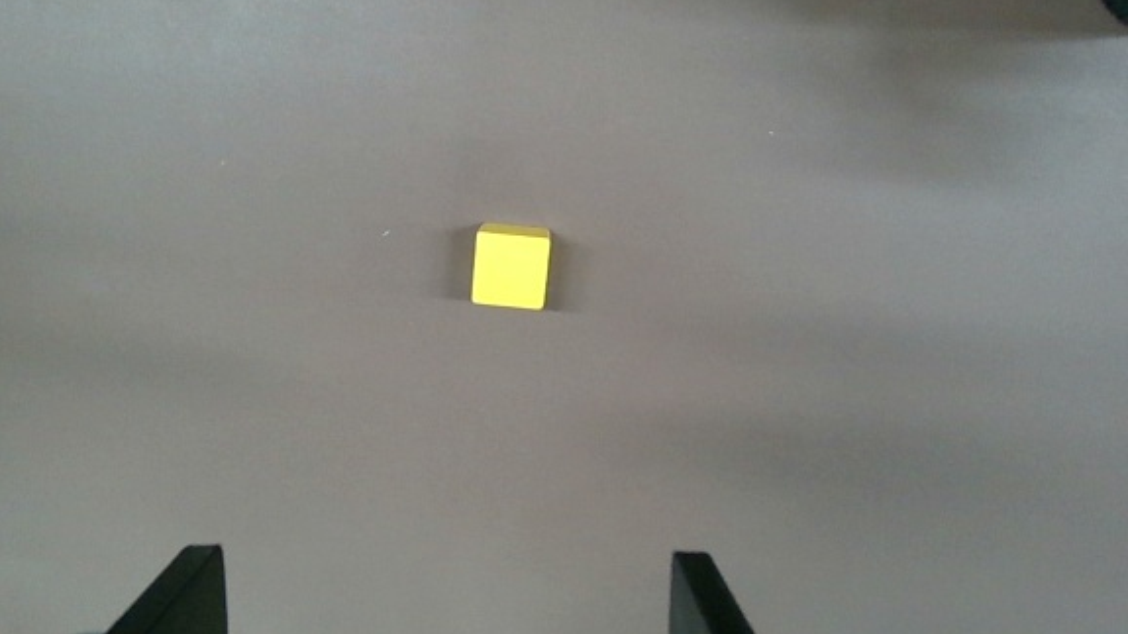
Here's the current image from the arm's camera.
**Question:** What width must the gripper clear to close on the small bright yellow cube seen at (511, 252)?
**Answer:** The estimated width of the small bright yellow cube seen at (511, 252) is 0.049 metres.

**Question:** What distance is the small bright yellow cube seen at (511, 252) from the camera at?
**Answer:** The depth at the small bright yellow cube seen at (511, 252) is 0.512 metres.

